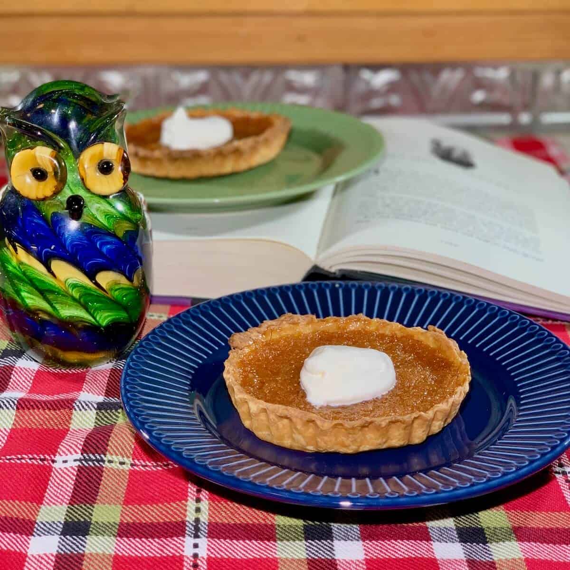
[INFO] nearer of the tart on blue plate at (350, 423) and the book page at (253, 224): tart on blue plate
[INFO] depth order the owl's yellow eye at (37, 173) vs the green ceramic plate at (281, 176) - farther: green ceramic plate
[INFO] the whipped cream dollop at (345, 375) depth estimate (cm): 52.2
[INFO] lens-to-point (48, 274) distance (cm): 55.9
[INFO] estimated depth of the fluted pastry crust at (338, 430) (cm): 50.4
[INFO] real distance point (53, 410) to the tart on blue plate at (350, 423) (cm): 15.3
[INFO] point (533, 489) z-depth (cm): 52.3
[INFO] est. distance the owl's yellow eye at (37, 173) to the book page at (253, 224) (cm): 21.4
